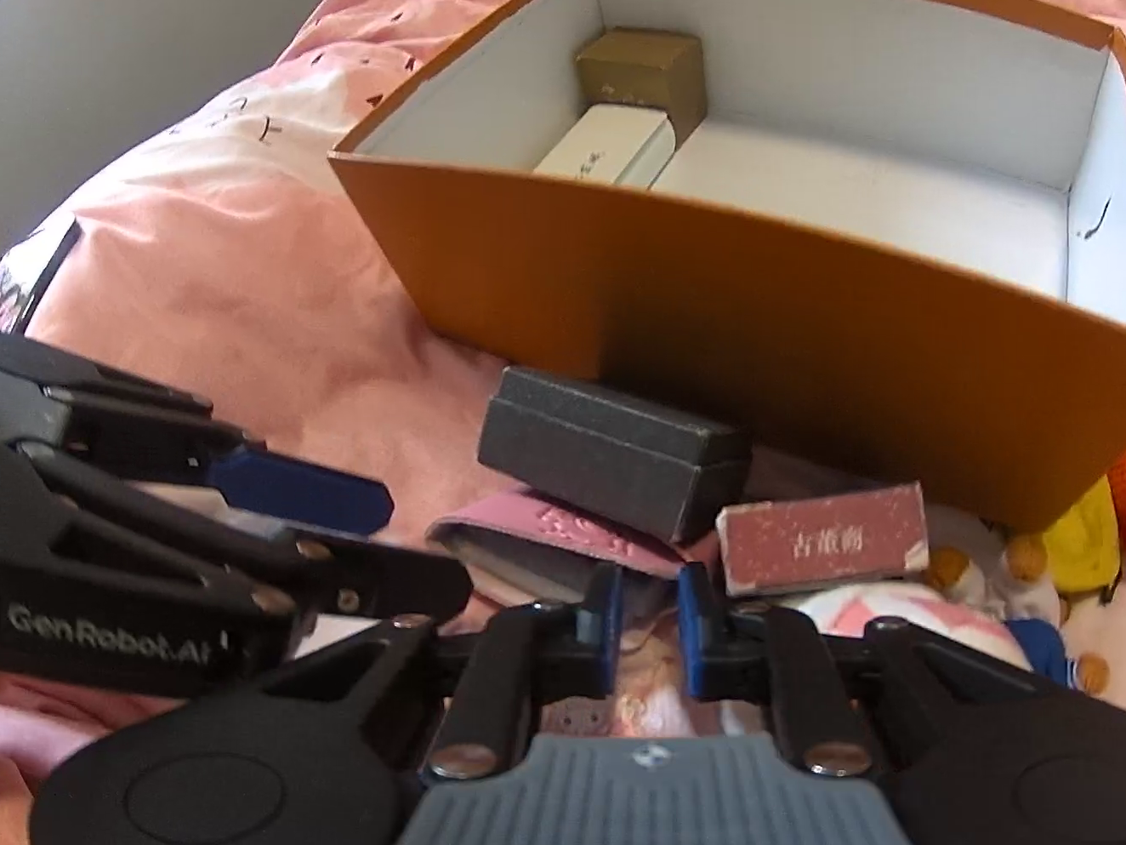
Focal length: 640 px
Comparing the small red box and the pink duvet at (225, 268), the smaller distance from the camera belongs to the small red box.
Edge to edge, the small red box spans 0.9in.
